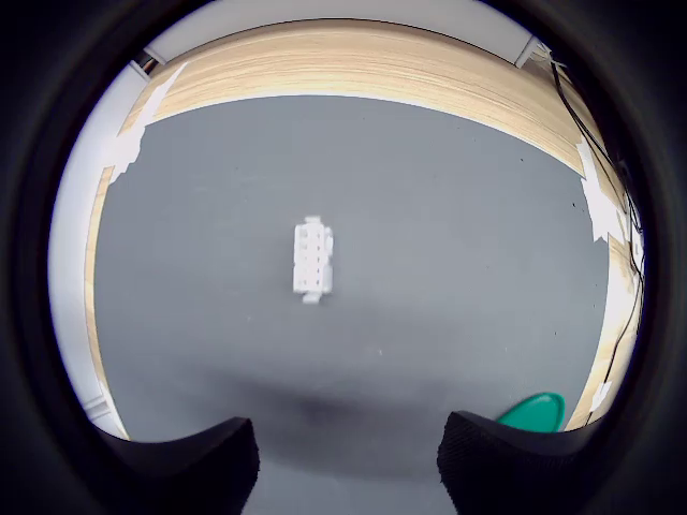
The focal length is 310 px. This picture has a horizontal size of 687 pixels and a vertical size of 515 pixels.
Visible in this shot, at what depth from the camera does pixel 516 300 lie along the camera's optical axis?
0.121 m

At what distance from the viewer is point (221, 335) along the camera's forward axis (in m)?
0.129

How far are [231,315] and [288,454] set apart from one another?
80mm

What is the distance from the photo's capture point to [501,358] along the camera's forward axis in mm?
120

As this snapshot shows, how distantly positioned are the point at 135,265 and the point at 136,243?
14 millimetres

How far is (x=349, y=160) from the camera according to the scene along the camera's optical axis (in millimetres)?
131

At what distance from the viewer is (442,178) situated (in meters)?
0.127

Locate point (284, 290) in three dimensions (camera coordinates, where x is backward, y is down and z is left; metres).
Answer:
(-0.129, 0.010, 0.026)

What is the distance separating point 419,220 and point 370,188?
2.5cm

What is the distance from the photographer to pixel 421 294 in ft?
0.410

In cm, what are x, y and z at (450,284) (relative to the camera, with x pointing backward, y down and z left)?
(-12.4, 0.8, -4.4)

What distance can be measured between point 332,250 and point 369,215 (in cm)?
2.2

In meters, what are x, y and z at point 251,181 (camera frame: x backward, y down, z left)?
(-0.133, -0.040, 0.045)

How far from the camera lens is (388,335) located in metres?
0.125

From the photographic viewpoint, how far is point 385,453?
121 mm

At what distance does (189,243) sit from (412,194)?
11.0 cm

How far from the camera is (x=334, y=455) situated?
0.401 ft

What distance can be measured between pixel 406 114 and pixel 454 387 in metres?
0.134
